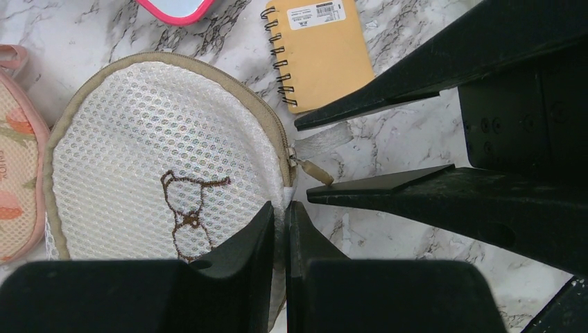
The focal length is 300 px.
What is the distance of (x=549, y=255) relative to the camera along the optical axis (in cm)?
7.6

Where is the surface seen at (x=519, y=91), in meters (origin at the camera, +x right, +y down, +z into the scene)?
(0.076, -0.027, 0.102)

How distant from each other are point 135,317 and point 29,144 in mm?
281

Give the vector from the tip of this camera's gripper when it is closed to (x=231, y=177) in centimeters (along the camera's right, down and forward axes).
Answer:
(-2.6, -1.5, 0.4)

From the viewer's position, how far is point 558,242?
0.241 ft

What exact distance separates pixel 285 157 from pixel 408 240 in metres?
0.174

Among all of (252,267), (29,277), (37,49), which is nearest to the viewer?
(29,277)

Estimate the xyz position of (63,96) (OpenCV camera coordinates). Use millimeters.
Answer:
(-221, -70, 281)

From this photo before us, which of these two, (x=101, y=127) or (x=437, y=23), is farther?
(x=437, y=23)

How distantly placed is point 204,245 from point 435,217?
116 mm

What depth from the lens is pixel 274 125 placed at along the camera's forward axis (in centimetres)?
13.8

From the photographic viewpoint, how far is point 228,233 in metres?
0.157

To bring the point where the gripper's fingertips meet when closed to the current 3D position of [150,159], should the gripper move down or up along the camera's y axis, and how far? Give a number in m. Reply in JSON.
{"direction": "up", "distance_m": 0.024}

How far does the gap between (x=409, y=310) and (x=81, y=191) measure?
19.1 cm

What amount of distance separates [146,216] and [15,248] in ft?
0.536

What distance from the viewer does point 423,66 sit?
9.3 centimetres

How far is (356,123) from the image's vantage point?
0.269 meters

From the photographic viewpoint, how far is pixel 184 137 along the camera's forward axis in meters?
0.154

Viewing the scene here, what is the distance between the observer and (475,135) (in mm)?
134

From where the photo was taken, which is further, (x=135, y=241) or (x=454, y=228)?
(x=135, y=241)

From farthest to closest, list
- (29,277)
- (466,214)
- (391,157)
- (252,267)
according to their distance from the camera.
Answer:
(391,157)
(466,214)
(252,267)
(29,277)

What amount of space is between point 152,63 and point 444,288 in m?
0.162

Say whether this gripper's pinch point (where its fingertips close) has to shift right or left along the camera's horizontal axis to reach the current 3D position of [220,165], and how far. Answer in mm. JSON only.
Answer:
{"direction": "left", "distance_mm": 32}

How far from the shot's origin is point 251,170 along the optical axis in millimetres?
146

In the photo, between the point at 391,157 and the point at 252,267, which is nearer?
the point at 252,267

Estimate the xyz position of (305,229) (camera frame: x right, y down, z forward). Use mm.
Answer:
(3, 21, 104)

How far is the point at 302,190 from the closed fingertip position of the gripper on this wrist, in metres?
0.117
